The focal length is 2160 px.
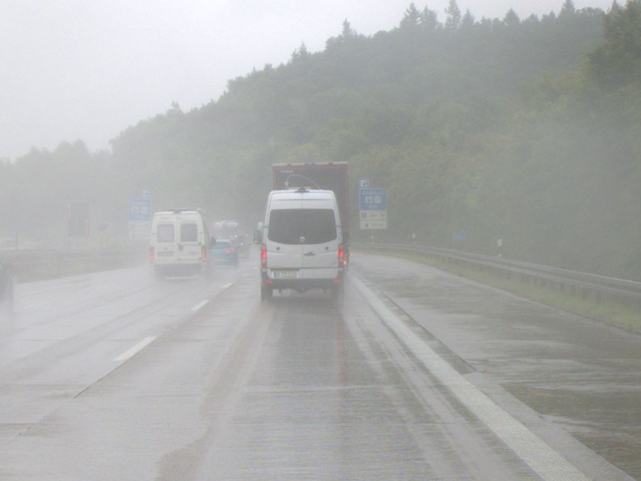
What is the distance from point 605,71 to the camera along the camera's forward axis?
77753 mm

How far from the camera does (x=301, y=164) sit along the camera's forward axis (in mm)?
73088

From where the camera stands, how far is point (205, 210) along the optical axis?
73628 mm

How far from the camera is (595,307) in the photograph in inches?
1676

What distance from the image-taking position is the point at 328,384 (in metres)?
49.3

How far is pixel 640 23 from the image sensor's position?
71.3m

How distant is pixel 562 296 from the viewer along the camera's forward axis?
49463 millimetres

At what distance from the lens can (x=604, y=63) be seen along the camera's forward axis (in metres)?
77.7
